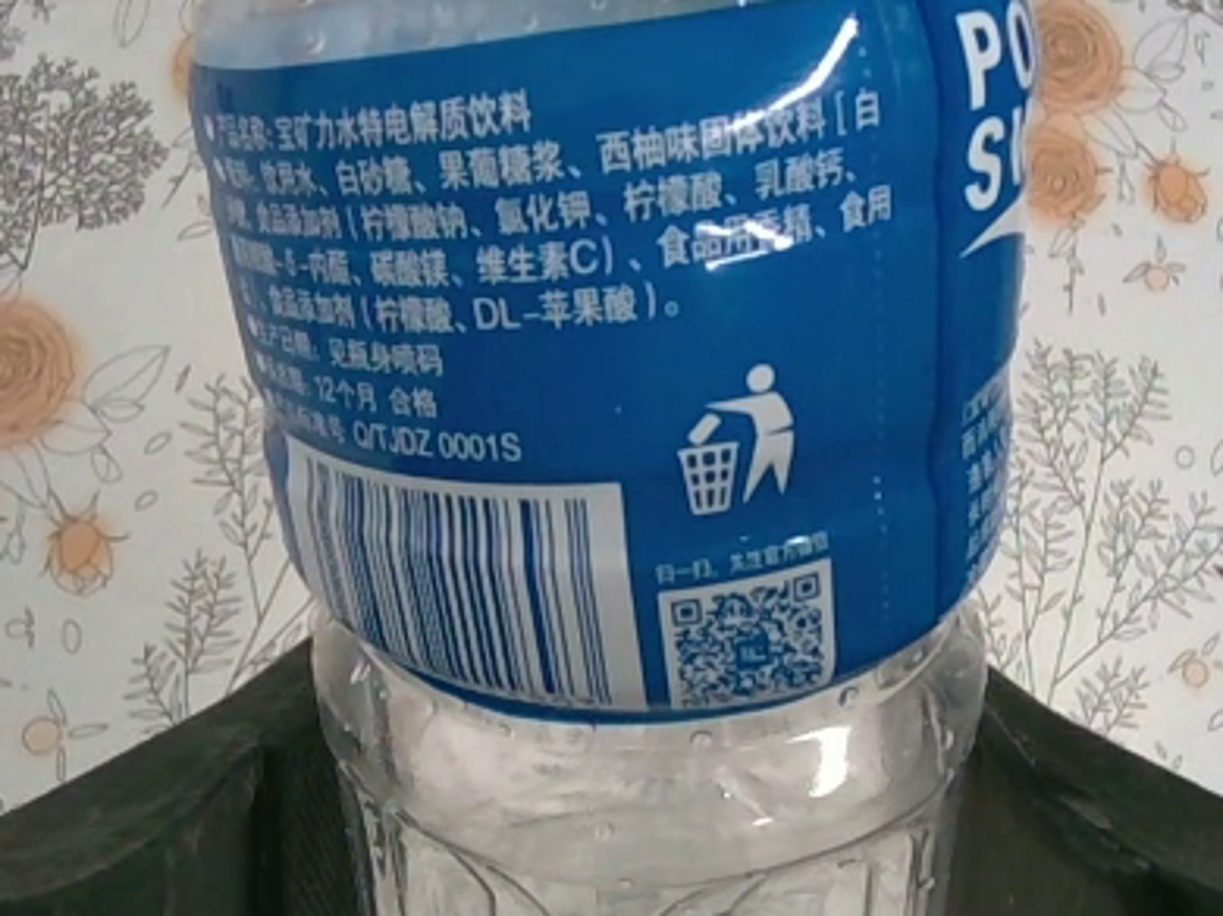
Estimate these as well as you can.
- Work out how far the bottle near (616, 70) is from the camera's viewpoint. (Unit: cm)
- 6.8 centimetres.
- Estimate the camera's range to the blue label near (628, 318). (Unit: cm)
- 7.1 centimetres.
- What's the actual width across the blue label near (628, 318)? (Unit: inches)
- 2.1 inches.
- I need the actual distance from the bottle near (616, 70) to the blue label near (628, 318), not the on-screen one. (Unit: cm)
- 1.4 centimetres.
